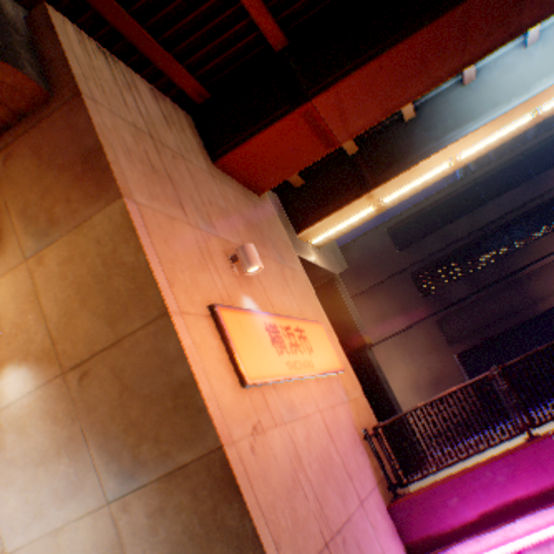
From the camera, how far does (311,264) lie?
15215mm

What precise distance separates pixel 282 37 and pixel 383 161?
226 inches

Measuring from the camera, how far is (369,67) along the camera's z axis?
9.14 meters

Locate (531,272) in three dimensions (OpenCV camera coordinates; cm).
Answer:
(1366, -20, 2733)

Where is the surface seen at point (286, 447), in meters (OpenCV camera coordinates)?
(0.14, 2.13, 6.60)

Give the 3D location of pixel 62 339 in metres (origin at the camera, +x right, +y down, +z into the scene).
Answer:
(-2.44, 0.72, 6.31)

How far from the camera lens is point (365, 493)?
8233 mm

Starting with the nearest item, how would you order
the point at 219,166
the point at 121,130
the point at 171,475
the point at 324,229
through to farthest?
the point at 171,475 < the point at 121,130 < the point at 219,166 < the point at 324,229

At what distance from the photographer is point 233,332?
22.0ft

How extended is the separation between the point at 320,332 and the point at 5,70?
6.57 metres

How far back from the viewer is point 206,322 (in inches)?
254

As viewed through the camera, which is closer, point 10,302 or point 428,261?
point 10,302

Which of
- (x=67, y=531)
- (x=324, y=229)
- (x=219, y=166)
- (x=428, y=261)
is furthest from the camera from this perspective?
(x=428, y=261)

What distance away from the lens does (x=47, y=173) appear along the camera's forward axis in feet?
22.1

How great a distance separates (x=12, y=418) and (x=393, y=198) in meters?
12.0

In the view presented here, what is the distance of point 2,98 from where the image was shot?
21.9ft

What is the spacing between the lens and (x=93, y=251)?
631 cm

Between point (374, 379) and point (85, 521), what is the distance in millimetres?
13770

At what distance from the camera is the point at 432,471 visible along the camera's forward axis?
9.09 m

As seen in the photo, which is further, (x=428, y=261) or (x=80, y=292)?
(x=428, y=261)

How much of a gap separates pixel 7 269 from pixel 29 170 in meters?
1.25

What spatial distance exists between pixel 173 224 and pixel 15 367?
251 cm

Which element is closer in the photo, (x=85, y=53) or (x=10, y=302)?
(x=10, y=302)
